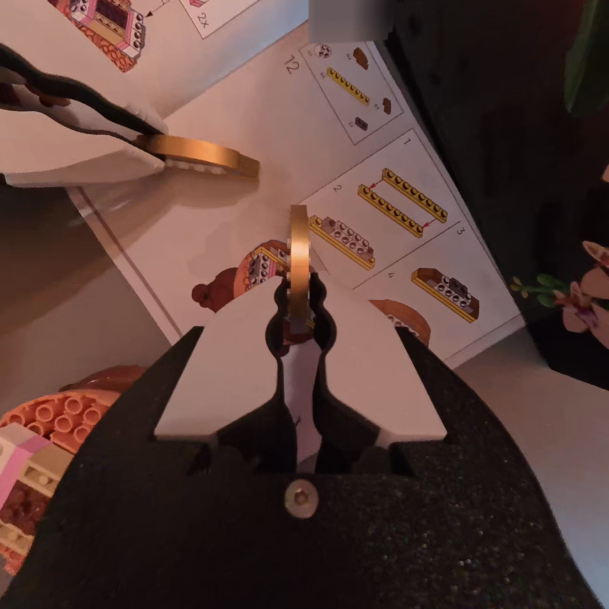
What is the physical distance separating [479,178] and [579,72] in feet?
0.183

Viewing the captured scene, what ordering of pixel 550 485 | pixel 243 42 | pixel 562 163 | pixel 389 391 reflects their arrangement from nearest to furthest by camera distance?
pixel 389 391, pixel 562 163, pixel 243 42, pixel 550 485

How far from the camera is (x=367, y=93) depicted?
0.148 metres

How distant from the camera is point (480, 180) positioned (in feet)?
0.434

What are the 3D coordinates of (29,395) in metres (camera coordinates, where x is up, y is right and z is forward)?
(-0.051, -0.156, 0.163)

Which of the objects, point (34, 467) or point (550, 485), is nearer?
point (34, 467)

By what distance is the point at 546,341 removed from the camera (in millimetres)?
149

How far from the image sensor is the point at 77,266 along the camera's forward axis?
156 millimetres

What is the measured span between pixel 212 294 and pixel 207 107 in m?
0.098

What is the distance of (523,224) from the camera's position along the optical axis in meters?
0.123

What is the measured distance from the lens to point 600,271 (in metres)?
0.101

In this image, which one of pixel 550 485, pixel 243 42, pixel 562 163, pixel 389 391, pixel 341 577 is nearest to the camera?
pixel 341 577

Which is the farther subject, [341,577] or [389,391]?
[389,391]

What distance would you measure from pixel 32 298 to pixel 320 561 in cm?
19.6

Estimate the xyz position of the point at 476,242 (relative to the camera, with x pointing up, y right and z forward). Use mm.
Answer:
(34, 93, 155)

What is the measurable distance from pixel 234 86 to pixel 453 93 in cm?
10.6

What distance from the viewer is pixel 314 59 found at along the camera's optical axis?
0.480 feet

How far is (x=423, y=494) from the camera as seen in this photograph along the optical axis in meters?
0.050

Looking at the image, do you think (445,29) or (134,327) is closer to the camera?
(445,29)

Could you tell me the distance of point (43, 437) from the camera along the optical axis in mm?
109

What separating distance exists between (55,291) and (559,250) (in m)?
0.243

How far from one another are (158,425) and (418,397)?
6.2cm

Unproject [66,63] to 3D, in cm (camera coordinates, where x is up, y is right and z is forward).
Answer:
(8.6, -8.5, 10.1)
